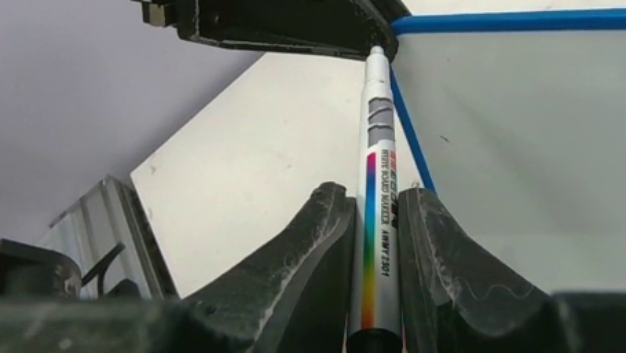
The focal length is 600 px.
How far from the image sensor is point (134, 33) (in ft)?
2.229

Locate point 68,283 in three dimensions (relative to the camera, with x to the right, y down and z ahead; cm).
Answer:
(-17.6, 7.7, 46.8)

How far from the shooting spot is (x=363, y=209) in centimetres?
13.6

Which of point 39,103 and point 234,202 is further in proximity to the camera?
point 39,103

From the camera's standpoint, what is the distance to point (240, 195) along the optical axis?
23.31 inches

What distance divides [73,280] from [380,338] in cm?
41.5

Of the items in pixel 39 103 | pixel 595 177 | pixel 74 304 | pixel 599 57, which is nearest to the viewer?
pixel 74 304

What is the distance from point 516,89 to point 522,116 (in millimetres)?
12

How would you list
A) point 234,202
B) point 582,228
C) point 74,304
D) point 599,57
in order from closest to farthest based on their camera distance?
point 74,304 < point 599,57 < point 582,228 < point 234,202

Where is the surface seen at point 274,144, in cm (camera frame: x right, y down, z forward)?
(-3.7, -3.3, 61.0)

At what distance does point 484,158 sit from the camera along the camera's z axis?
0.246m

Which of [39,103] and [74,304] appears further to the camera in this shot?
[39,103]

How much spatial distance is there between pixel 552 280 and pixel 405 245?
0.183m

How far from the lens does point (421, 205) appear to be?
12.1 cm

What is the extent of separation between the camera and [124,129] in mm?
731

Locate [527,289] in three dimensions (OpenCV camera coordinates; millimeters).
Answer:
(29, 15, 80)

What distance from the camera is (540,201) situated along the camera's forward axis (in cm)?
24.2

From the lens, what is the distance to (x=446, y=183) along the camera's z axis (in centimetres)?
27.0

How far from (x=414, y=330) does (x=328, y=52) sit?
0.168 meters

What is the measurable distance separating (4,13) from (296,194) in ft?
1.145

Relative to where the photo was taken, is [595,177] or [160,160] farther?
[160,160]

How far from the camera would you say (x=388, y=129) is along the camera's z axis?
165 mm

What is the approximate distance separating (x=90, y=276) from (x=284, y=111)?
249 millimetres
